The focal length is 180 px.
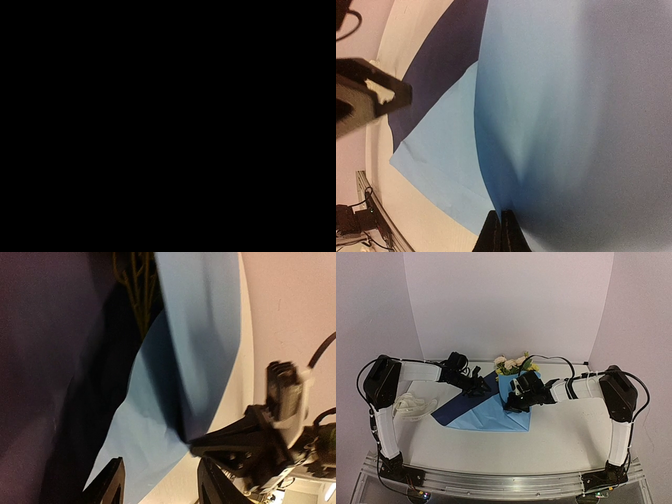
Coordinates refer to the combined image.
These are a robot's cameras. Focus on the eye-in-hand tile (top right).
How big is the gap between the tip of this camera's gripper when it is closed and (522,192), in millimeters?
57

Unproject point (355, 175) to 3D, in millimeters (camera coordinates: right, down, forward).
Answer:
(-520, 177, 491)

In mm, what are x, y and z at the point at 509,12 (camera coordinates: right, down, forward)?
(10, -116, 160)

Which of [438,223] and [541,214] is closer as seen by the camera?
[541,214]

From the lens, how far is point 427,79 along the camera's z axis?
24.5 cm

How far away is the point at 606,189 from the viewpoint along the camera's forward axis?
10.9cm

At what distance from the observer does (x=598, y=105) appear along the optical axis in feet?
0.380

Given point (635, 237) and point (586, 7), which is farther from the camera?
point (586, 7)

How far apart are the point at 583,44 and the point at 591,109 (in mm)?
51

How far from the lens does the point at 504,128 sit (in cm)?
16.1

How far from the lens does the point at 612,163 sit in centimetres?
10.9

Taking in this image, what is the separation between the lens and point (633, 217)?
9.5 cm

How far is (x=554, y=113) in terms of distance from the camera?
13.5cm

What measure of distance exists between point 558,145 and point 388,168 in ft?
1.219

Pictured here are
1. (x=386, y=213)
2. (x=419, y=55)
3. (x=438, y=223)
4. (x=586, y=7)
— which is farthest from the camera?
(x=386, y=213)

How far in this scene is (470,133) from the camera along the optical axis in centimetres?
18.6

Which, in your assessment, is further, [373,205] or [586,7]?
[373,205]

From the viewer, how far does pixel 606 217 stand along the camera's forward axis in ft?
0.349

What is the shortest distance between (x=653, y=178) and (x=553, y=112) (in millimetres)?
92

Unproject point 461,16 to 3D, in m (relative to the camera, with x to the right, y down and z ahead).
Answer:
(-0.051, -0.144, 0.204)

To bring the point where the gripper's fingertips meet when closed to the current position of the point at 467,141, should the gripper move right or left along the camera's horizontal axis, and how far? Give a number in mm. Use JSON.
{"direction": "left", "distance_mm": 37}

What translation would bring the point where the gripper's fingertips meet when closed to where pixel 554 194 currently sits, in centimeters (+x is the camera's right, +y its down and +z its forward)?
(4.1, 0.2, 3.8)

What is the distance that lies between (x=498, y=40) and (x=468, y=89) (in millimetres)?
61

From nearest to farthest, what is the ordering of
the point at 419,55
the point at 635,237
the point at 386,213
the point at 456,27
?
the point at 635,237 < the point at 456,27 < the point at 419,55 < the point at 386,213

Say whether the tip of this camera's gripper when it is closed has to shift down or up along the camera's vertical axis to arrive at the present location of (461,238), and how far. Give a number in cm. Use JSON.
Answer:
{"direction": "down", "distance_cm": 9.7}

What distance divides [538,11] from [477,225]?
232 mm

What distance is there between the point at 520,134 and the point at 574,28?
0.329ft
